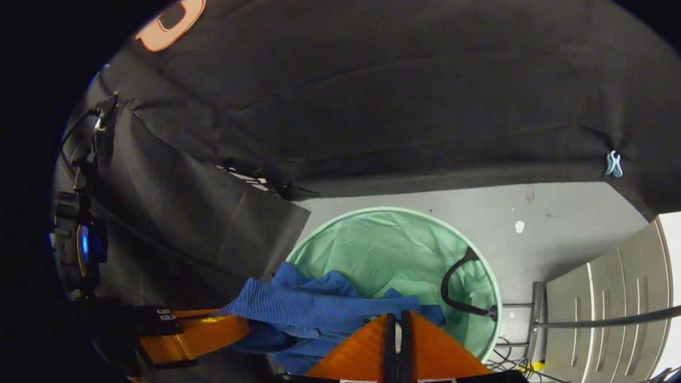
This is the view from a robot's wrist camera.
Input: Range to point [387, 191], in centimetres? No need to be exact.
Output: 104 cm
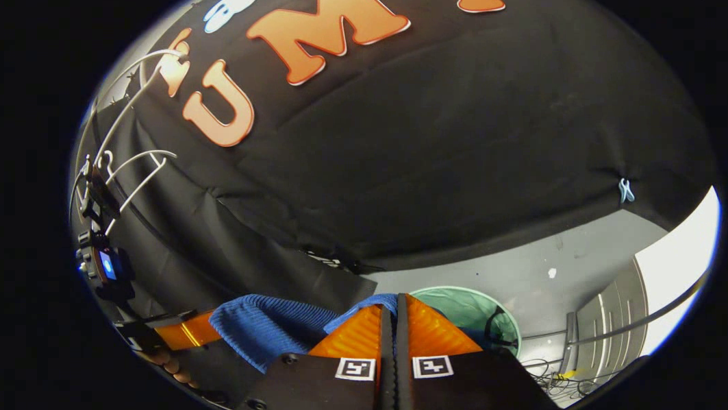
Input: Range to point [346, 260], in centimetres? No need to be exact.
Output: 119 cm
